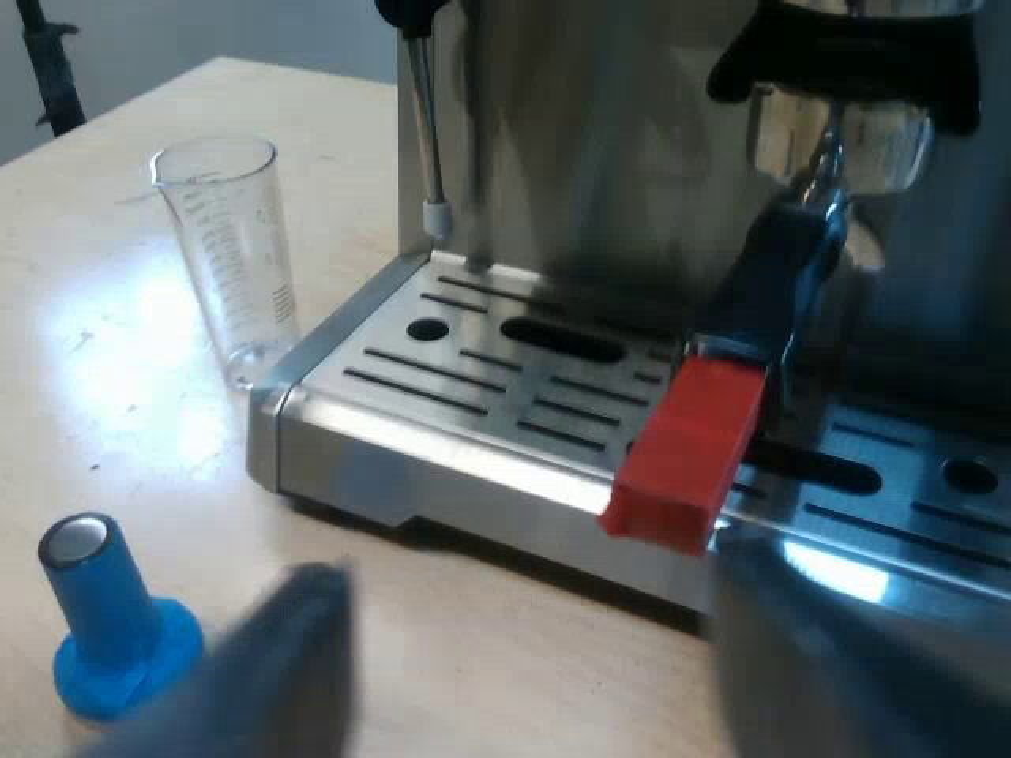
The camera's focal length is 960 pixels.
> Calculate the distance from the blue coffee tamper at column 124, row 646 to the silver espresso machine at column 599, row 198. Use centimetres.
Roughly 25.4 centimetres.
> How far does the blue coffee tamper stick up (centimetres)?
I'd say 7.0 centimetres.
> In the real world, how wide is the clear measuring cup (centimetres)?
4.5 centimetres, roughly.
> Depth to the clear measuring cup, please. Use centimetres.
I'd estimate 41.1 centimetres.
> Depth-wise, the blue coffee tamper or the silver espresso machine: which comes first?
That would be the blue coffee tamper.
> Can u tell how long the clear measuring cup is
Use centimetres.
It measures roughly 12.0 centimetres.
